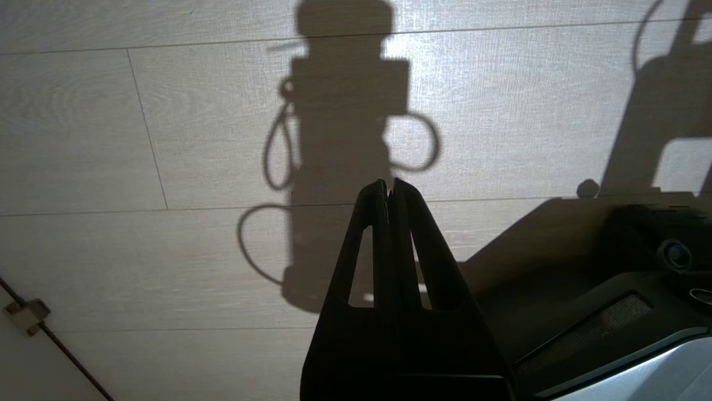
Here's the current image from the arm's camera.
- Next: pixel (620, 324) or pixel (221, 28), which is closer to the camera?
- Pixel (620, 324).
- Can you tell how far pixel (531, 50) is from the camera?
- ~16.6 inches.
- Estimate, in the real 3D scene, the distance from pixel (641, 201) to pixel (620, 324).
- ~10.1 inches.
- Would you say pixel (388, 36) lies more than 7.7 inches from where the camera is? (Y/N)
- Y.
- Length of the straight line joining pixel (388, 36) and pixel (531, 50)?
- ~6.0 inches.
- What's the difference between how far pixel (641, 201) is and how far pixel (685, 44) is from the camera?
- ~2.6 inches.
